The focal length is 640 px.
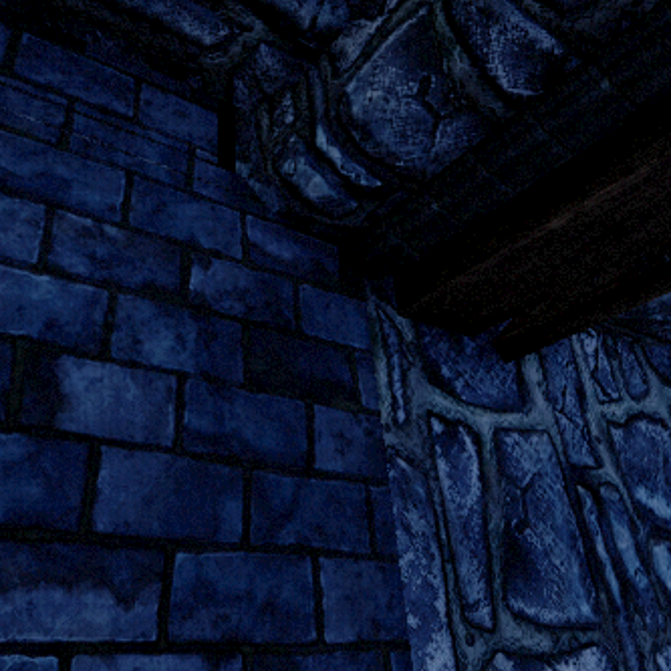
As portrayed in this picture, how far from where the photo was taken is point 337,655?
5.21 feet

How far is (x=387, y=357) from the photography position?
6.78 feet

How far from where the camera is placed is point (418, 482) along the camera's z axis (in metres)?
1.94

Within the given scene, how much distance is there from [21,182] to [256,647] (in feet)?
3.89

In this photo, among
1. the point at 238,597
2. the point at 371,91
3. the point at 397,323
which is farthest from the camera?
the point at 397,323

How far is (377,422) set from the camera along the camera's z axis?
1.94 meters

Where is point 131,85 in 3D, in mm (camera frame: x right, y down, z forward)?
(-628, -770, 1830)

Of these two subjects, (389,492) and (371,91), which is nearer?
(371,91)

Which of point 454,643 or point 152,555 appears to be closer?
point 152,555

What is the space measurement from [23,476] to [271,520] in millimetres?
582

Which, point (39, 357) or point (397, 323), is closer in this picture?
point (39, 357)

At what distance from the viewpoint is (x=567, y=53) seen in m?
1.48

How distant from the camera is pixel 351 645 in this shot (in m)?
1.62

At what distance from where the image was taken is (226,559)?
1.50 m

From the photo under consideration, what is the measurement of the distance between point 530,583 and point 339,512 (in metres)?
0.69

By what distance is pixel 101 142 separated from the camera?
1.68m

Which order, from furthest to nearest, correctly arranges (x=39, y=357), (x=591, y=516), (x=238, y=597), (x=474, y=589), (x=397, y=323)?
(x=591, y=516) > (x=397, y=323) > (x=474, y=589) > (x=238, y=597) > (x=39, y=357)

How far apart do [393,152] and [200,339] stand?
2.41ft

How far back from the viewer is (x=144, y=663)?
51.7 inches

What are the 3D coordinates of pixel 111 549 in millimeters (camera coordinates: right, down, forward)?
(-457, 417, 1343)

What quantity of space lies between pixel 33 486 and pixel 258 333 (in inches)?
27.7

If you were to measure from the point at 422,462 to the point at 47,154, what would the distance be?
135cm

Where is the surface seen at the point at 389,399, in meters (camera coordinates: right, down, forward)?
(0.15, 0.17, 2.00)
